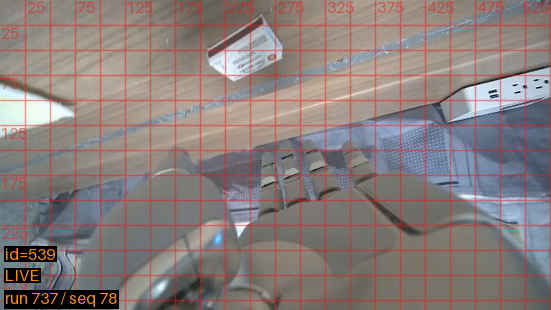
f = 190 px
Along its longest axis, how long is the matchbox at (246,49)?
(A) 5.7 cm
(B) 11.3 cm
A
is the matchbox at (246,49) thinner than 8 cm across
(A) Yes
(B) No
A
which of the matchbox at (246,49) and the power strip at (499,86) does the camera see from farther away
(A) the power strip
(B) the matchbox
A
